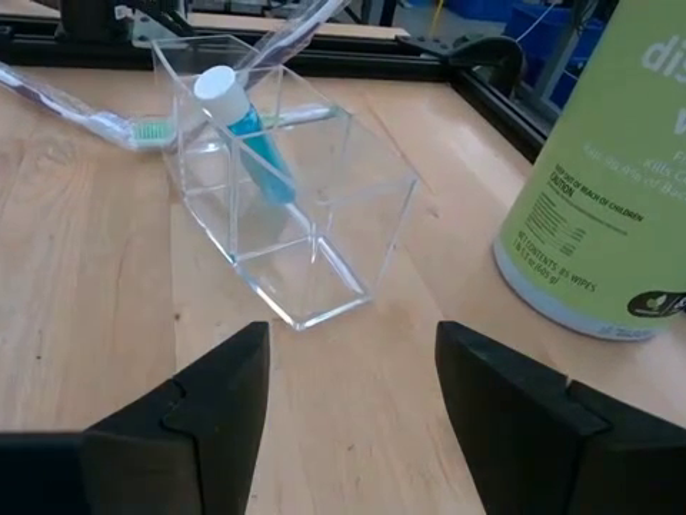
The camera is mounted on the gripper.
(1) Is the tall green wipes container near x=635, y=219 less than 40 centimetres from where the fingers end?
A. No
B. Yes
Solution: B
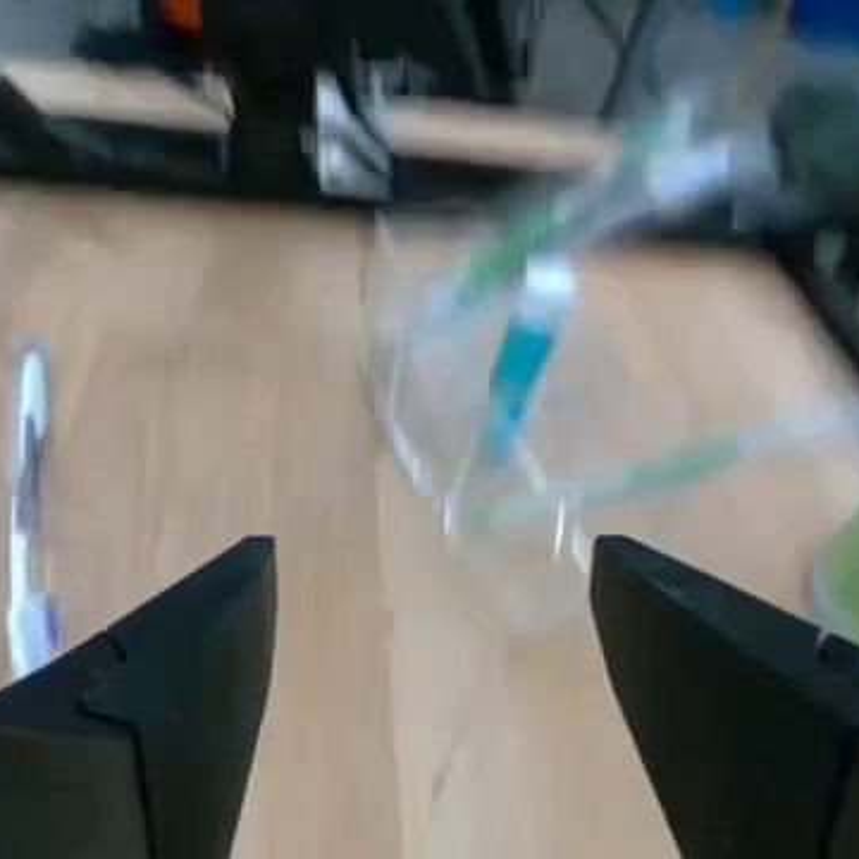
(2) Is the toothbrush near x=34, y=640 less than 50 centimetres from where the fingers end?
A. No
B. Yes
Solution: B
